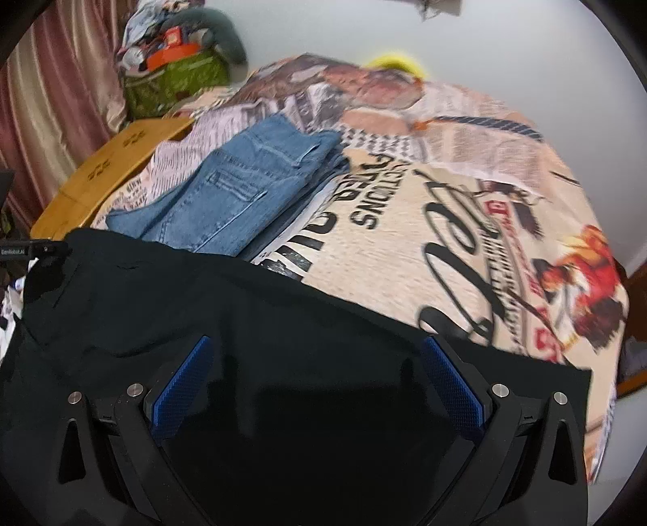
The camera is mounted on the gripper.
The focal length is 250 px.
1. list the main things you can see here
black cloth, folded denim, printed bedding, curtain, gripper jaws
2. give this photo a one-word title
laundry
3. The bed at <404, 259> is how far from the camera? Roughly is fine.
I'd estimate 7in.
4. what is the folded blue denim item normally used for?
it's normally worn as clothing.
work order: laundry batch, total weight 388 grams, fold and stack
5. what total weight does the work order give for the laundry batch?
the work order gives a total weight of 388 grams.
